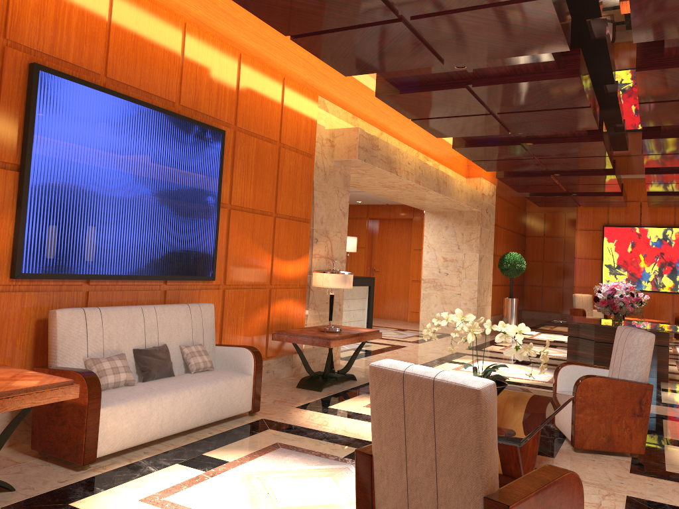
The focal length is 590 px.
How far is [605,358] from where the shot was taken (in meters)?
8.10

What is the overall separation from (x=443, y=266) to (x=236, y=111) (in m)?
8.37

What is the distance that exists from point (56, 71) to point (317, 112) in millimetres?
3670

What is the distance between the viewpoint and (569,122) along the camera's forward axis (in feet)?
23.9

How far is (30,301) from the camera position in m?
4.01

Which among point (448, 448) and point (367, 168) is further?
point (367, 168)

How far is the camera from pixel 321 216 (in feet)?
24.8

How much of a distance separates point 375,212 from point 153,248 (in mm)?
11092

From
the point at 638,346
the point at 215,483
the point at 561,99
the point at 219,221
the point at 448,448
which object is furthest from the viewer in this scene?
the point at 561,99

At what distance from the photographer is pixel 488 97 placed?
6472mm

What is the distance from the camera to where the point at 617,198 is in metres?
13.7

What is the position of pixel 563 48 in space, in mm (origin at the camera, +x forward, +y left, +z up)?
(4975, -1895, 1544)

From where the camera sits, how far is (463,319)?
374cm

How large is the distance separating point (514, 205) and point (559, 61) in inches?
487

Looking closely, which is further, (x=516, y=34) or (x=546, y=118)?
(x=546, y=118)

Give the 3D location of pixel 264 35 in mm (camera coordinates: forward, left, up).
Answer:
(6350, 813, 2114)

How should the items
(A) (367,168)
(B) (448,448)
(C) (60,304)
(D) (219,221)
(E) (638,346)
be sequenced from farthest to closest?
(A) (367,168) > (D) (219,221) > (E) (638,346) > (C) (60,304) > (B) (448,448)

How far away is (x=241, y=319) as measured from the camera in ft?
19.9

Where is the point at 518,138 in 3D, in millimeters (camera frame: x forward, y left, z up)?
(8684, -2641, 1373)

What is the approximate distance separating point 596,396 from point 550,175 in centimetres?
742

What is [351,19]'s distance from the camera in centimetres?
463

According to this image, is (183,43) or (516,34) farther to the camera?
(183,43)

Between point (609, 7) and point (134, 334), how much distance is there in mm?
5570
